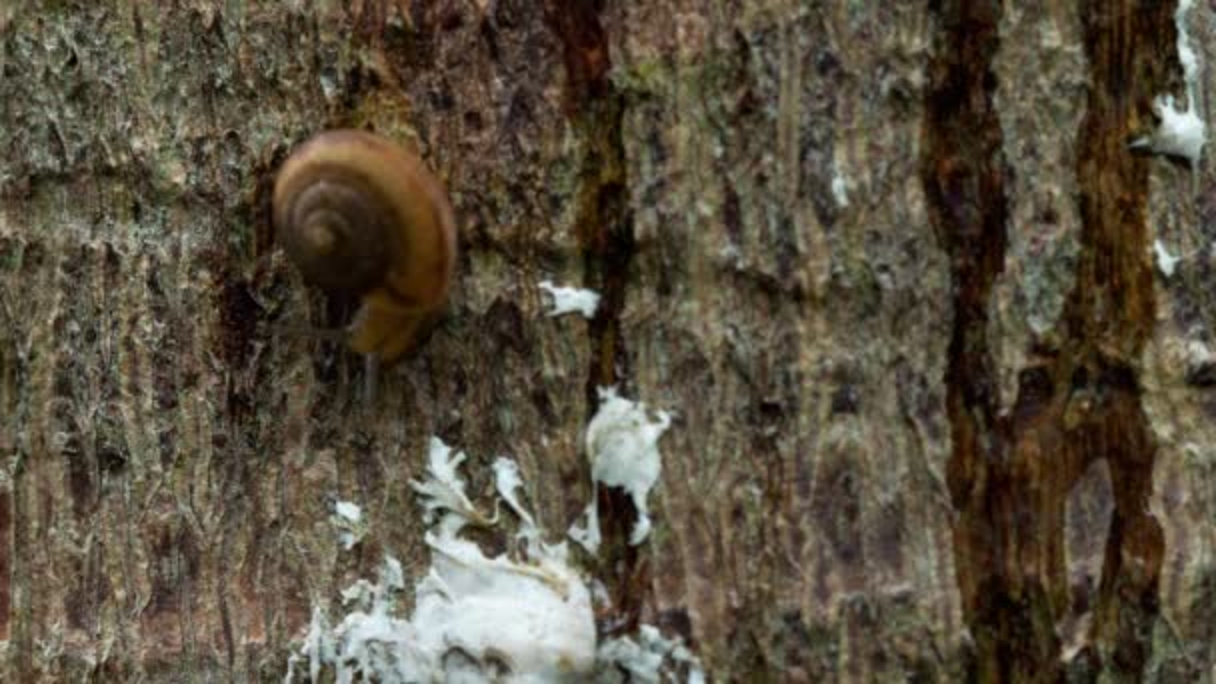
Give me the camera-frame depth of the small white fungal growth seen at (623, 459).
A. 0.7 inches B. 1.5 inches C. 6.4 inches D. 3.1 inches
C.
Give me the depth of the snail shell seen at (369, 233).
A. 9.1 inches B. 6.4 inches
B.
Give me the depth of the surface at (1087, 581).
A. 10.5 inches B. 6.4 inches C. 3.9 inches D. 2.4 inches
B.
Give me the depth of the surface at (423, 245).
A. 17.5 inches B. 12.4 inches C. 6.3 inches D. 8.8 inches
C.
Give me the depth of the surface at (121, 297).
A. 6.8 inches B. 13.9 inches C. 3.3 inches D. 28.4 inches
A.
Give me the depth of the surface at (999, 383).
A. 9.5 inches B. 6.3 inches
B.
